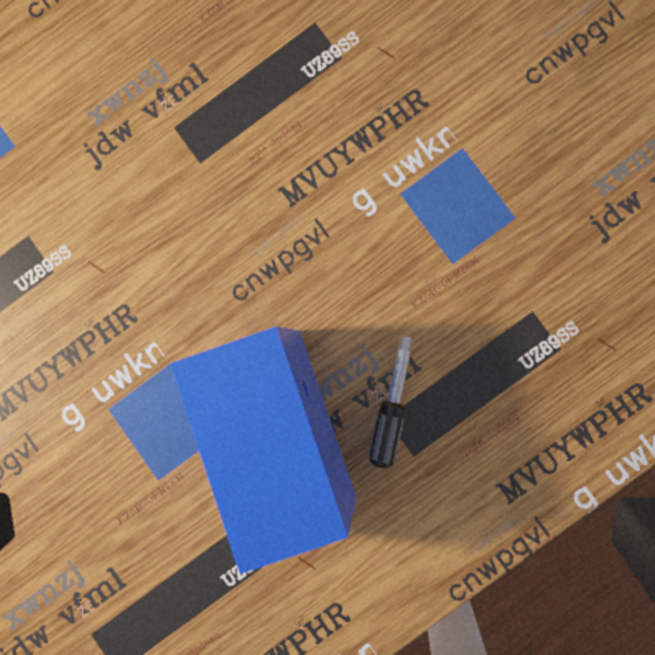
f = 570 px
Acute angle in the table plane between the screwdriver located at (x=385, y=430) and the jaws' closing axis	78°
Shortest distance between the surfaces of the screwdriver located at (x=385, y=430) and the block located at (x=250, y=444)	1.9 cm
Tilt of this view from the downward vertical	6°
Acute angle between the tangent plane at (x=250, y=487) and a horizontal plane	0°
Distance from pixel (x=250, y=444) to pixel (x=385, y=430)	10.8 cm
